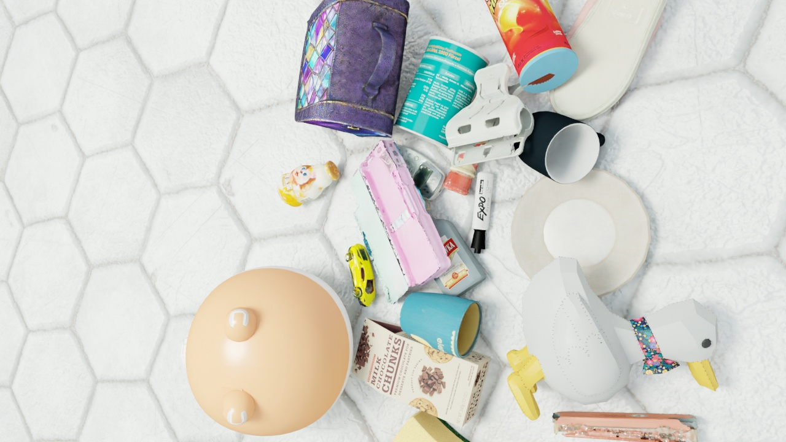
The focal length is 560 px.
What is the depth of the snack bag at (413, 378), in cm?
88.1
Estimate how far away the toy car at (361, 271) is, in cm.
93.9
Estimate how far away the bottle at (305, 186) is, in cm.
98.3
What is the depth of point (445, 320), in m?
0.805
